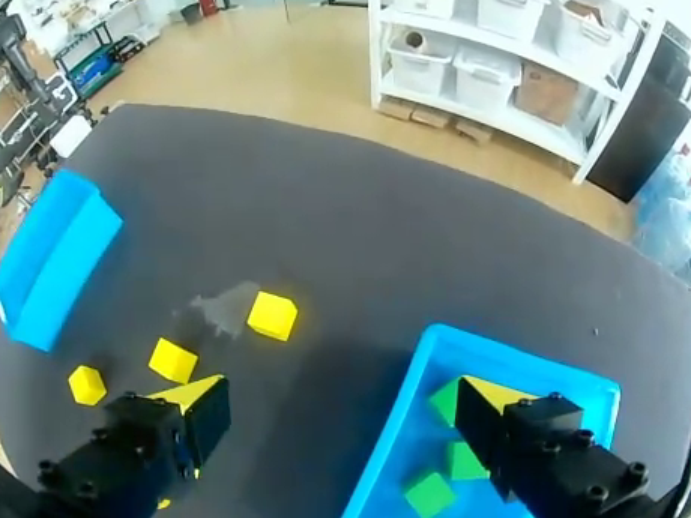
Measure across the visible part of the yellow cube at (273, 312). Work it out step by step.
Physical span ≈ 3.5 cm
Edges: (266, 335), (279, 295)
Span in pixels = √((279 - 266)² + (335 - 295)²) = 42 px
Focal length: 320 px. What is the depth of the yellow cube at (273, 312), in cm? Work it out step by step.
Depth = focal length × physical span / span in pixels = 320 × 3.5 / 42 = 26.7 cm
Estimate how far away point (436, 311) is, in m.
0.28
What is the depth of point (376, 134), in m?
1.40
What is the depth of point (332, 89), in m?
1.59
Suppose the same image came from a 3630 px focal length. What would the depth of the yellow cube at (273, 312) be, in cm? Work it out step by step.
Depth = focal length × physical span / span in pixels = 3630 × 3.5 / 42 = 302.5 cm
